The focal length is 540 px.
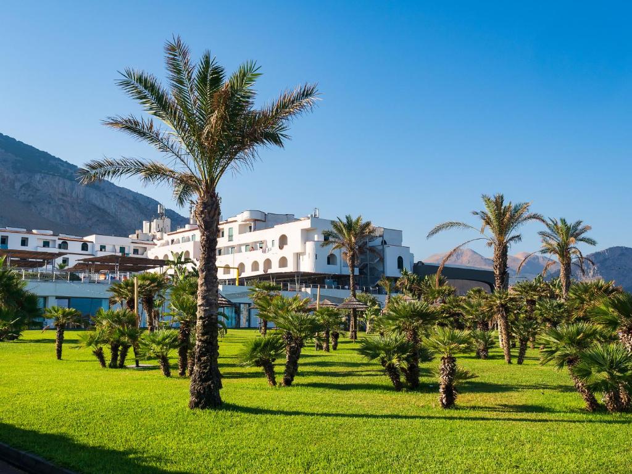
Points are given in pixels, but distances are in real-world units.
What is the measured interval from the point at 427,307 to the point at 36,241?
76030mm

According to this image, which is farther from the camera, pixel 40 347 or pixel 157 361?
pixel 40 347

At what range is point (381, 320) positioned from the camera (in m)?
16.3

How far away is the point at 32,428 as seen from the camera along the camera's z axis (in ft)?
31.0

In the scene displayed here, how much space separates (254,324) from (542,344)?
45.4 meters

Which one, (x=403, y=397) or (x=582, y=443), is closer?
(x=582, y=443)

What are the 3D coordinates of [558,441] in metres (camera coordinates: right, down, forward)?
(3.96, 3.34, 8.80)

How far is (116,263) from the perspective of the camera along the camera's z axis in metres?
46.8

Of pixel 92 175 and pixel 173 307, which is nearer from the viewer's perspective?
pixel 92 175

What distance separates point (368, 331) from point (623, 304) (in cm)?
2696

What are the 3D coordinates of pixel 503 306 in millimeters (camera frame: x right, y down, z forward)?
(8054, 2976, 23078)

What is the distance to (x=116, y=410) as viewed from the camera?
433 inches

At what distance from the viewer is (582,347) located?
12.1m

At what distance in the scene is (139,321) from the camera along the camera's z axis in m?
22.6

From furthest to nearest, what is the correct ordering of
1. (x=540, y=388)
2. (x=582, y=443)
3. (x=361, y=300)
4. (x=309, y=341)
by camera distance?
1. (x=361, y=300)
2. (x=309, y=341)
3. (x=540, y=388)
4. (x=582, y=443)

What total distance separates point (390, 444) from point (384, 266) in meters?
58.3

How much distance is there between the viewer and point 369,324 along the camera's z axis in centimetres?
3653

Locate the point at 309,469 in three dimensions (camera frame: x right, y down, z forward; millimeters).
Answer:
(-87, 3130, 7254)

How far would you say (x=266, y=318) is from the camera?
17406mm

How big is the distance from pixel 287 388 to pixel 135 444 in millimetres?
6640

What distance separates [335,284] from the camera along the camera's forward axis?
213 feet

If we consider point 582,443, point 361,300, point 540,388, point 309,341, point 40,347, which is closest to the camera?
point 582,443

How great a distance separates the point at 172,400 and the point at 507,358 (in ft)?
49.5
